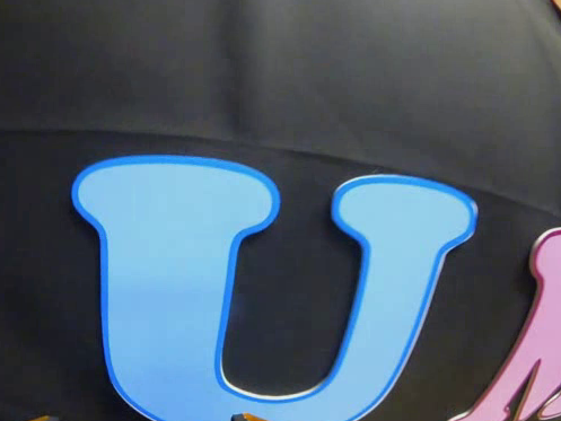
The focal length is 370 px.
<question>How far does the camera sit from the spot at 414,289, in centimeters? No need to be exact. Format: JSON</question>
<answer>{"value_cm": 31}</answer>
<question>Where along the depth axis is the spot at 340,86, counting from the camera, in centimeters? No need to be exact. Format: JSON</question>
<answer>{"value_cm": 29}</answer>
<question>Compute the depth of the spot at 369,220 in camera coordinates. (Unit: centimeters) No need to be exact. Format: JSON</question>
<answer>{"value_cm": 30}</answer>
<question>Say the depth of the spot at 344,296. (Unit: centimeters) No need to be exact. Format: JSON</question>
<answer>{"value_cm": 31}</answer>
